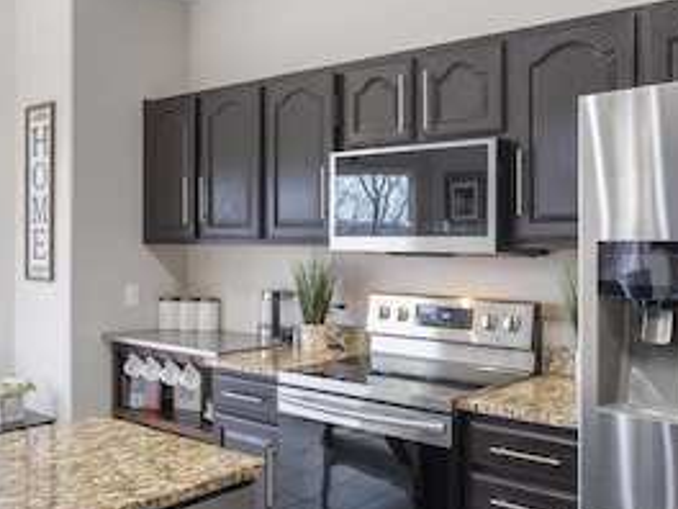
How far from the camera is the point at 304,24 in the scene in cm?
378

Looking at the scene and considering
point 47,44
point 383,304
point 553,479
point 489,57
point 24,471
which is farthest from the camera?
point 47,44

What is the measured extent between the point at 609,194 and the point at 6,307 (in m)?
3.33

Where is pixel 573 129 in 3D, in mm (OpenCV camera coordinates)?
(771, -411, 2511)

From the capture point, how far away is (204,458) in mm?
1777

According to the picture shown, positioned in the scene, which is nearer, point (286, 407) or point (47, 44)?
point (286, 407)

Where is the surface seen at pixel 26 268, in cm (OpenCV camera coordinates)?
(-163, 7, 404)

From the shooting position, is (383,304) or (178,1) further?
(178,1)

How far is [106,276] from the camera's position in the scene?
154 inches

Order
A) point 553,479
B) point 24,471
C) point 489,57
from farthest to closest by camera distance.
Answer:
1. point 489,57
2. point 553,479
3. point 24,471

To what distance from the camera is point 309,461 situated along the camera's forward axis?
9.36 ft

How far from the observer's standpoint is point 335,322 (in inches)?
140

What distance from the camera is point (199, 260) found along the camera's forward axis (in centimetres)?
425

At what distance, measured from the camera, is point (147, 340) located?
3.73m

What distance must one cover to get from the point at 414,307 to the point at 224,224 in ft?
3.44

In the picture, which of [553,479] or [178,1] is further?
[178,1]

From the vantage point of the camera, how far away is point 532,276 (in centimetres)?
296

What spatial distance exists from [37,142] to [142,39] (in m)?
0.77

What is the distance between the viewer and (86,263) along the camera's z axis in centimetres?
382

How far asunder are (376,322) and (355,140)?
795 millimetres

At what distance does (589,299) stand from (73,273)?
8.55 ft

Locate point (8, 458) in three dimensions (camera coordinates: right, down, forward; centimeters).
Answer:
(-76, 47, 178)

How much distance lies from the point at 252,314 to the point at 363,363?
101 cm
